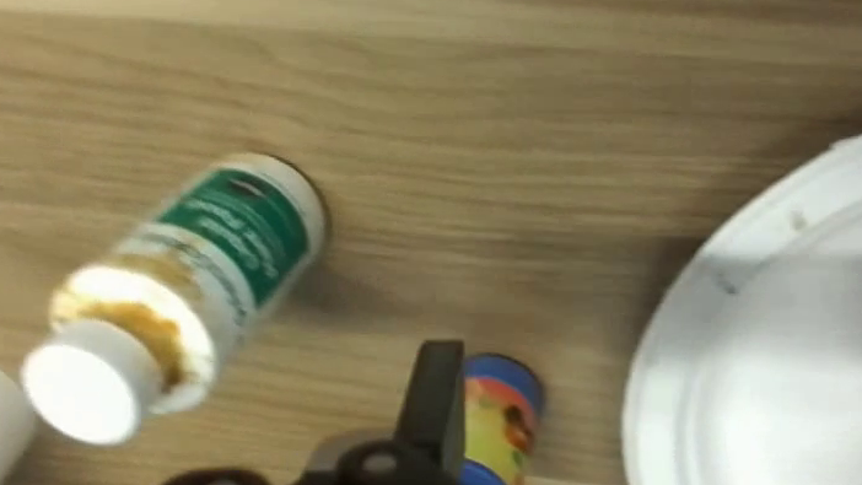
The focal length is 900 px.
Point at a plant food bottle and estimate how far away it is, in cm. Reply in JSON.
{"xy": [155, 310], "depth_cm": 20.9}
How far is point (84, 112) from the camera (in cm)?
27.5
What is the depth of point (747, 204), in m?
0.25
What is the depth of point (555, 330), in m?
0.28
